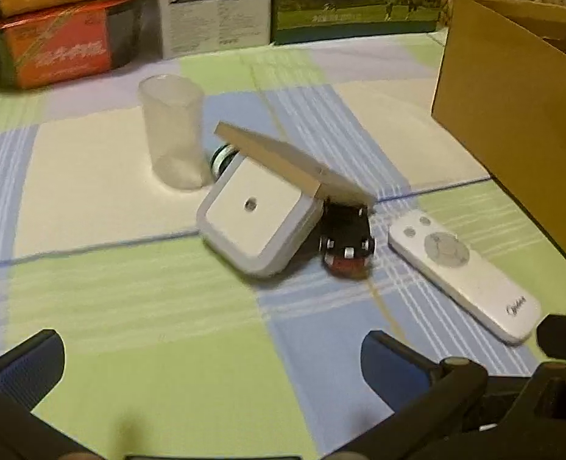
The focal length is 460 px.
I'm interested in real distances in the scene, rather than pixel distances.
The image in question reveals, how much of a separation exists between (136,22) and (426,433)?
1.566 ft

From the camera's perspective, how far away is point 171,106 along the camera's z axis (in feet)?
0.911

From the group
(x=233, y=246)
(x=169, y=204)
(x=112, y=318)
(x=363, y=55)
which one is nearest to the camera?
(x=112, y=318)

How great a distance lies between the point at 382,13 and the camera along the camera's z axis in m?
0.551

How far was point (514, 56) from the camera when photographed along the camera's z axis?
302mm

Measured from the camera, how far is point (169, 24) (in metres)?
0.450

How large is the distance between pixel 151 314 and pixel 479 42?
0.327 meters

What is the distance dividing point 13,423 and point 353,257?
8.62 inches

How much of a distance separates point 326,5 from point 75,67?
306mm

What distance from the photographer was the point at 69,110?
1.280 feet

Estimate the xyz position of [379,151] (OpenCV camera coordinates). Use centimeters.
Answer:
(8.3, -6.6, 37.8)

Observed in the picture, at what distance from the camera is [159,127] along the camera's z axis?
288 millimetres

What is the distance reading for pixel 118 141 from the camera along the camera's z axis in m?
0.360

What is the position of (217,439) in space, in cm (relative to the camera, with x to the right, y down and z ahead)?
(-2.8, 9.9, 19.7)

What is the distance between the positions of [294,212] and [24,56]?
1.096 feet

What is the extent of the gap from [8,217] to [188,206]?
0.440 feet

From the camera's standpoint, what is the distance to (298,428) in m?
0.205

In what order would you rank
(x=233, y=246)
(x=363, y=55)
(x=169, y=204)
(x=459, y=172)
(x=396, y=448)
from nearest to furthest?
1. (x=396, y=448)
2. (x=233, y=246)
3. (x=169, y=204)
4. (x=459, y=172)
5. (x=363, y=55)

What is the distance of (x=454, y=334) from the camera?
0.253m

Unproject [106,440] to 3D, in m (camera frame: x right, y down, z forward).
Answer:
(-0.081, 0.101, 0.188)

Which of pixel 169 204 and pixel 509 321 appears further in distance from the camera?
pixel 169 204

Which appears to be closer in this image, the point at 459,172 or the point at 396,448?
the point at 396,448

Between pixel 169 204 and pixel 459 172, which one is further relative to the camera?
pixel 459 172
